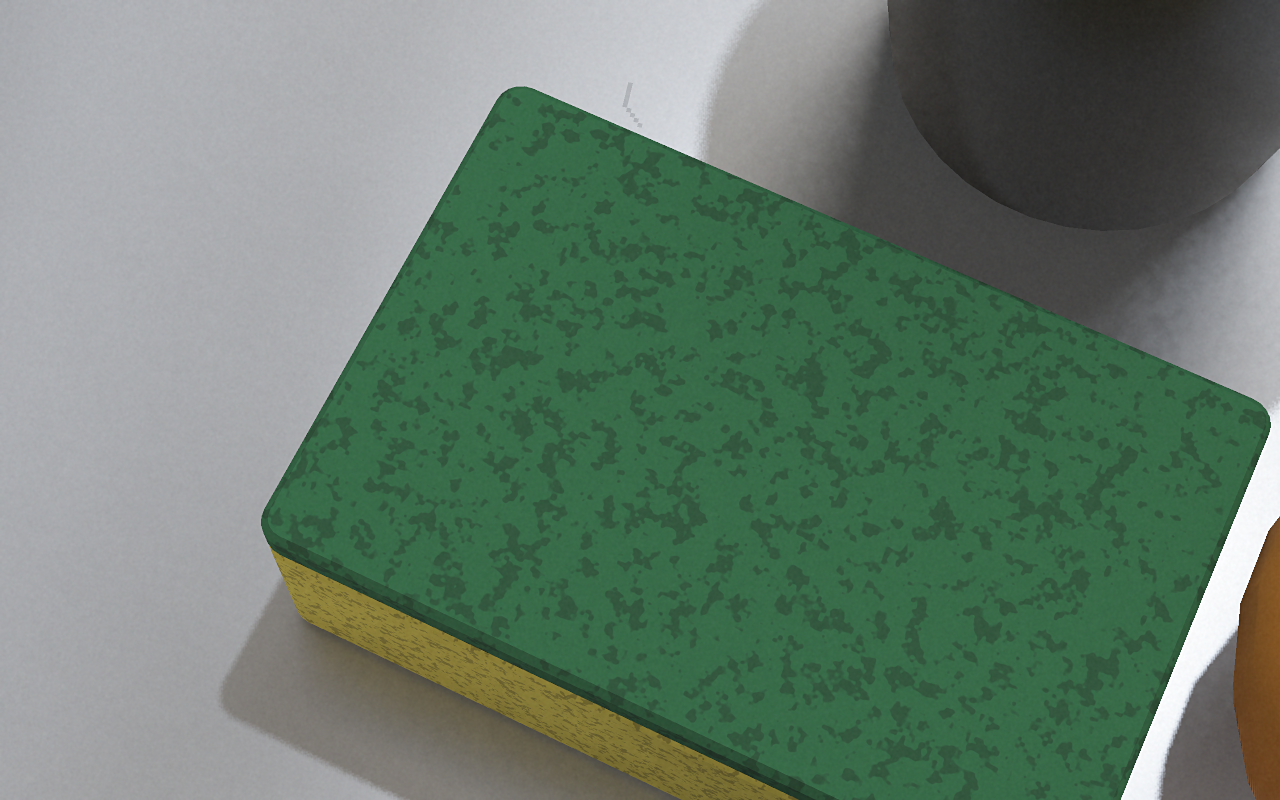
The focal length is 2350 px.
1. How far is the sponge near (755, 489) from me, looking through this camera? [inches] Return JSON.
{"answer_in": 11.7}
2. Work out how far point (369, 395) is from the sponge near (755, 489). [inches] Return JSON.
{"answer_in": 2.0}
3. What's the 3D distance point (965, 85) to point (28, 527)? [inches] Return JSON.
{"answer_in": 5.7}
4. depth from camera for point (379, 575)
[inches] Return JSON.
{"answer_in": 11.5}
